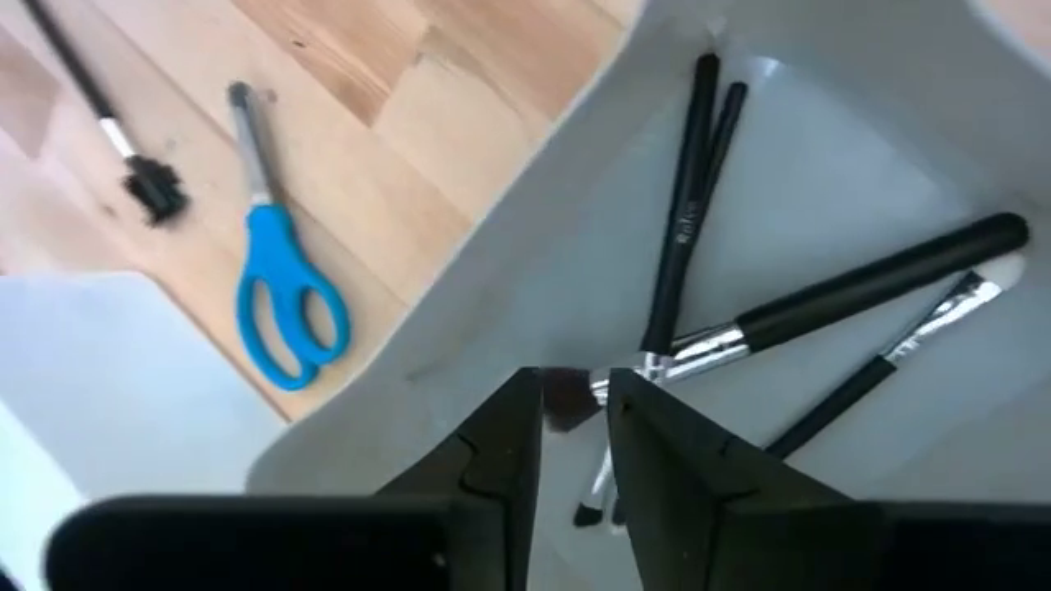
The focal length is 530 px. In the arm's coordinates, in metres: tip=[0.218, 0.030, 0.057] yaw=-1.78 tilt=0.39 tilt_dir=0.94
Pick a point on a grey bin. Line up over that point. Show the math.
Grey bin: pixel (542, 247)
Spot straight below the gripper: (635, 313)
Offset right in the image ≈ -0.032 m
Offset up in the image ≈ 0.021 m
Image right, in the arm's axes = (cos(yaw), sin(yaw)) = (cos(-1.78), sin(-1.78)) = (-0.208, -0.978)
Image up, in the arm's axes = (-sin(yaw), cos(yaw)) = (0.978, -0.208)
Move = offset right · image right + offset up · image up = -0.032 · (-0.208, -0.978) + 0.021 · (0.978, -0.208) = (0.027, 0.027) m
New position = tip + move = (0.218, 0.030) + (0.027, 0.027) = (0.245, 0.057) m
Distance to move = √(0.027² + 0.027²) = 0.038 m
Lined up before the move (within 0.02 m)? 0.038 ≥ 0.02, so no
